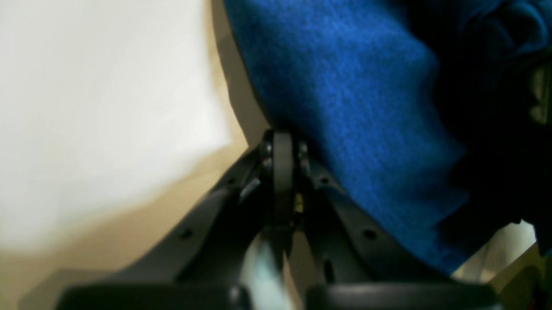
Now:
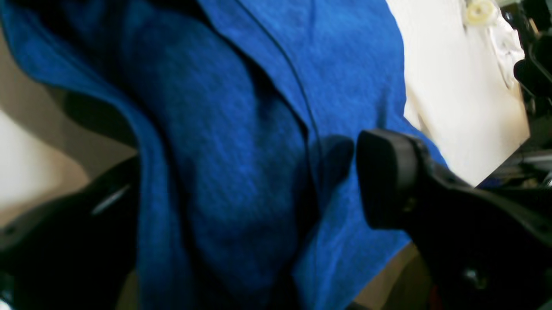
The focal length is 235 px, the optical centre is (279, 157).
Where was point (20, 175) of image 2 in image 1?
[166, 165]
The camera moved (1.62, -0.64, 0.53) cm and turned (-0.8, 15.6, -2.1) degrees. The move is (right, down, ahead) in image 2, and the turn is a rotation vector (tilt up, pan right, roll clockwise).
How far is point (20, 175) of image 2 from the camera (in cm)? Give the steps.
Match in image 1: (166, 165)
Lens distortion: too large to triangulate
Estimated depth: about 8.3 cm
